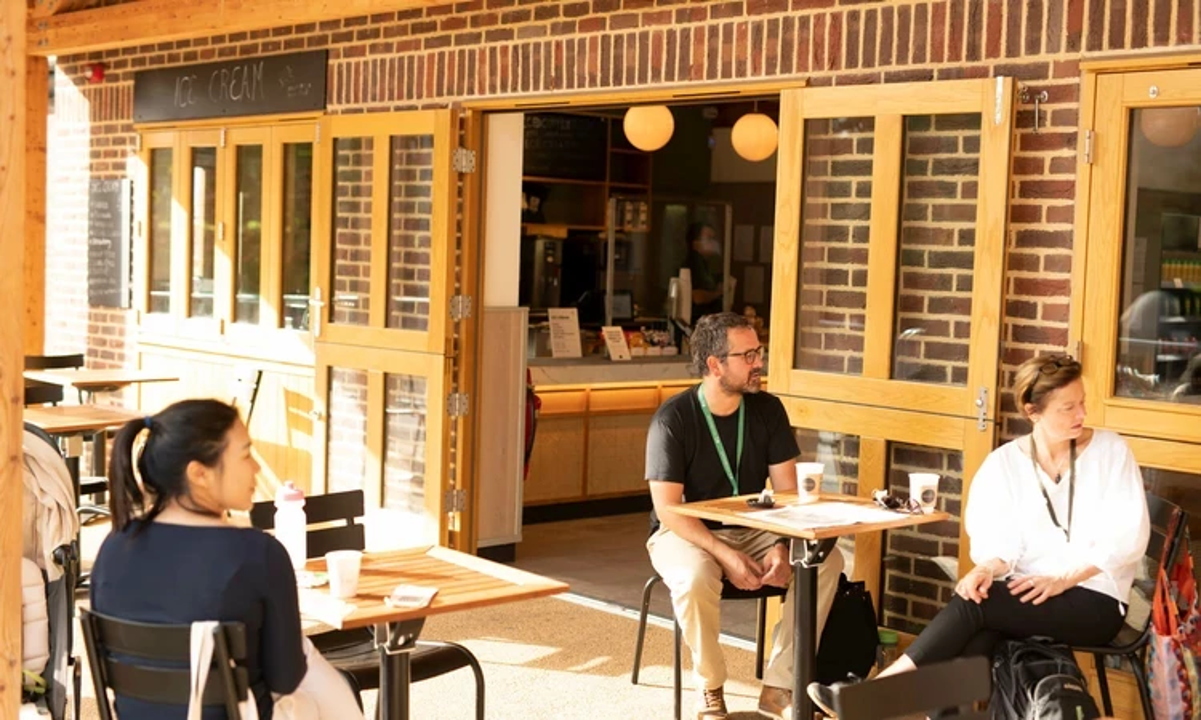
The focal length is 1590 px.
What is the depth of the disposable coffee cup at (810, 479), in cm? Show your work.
Opposite edges: (810, 461), (810, 501)
Actual size: about 12.8 cm
Apparent size = 501 - 461 = 40 px
Distance = focal length * actual size / apparent size = 1590 * 12.8 / 40 = 508.8 cm
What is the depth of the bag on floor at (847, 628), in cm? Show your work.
Opposite edges: (845, 575), (824, 684)
Actual size: about 36.5 cm
Apparent size = sqrt((845 - 824)^2 + (684 - 575)^2) = 111 px
Distance = focal length * actual size / apparent size = 1590 * 36.5 / 111 = 522.8 cm
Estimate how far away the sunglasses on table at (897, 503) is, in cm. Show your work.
Opposite edges: (873, 491), (923, 513)
Actual size: about 17.2 cm
Apparent size = sqrt((923 - 873)^2 + (513 - 491)^2) = 55 px
Distance = focal length * actual size / apparent size = 1590 * 17.2 / 55 = 497.2 cm
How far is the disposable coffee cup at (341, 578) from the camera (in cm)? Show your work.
Opposite edges: (344, 550), (344, 600)
Actual size: about 12.0 cm
Apparent size = 600 - 550 = 50 px
Distance = focal length * actual size / apparent size = 1590 * 12.0 / 50 = 381.6 cm
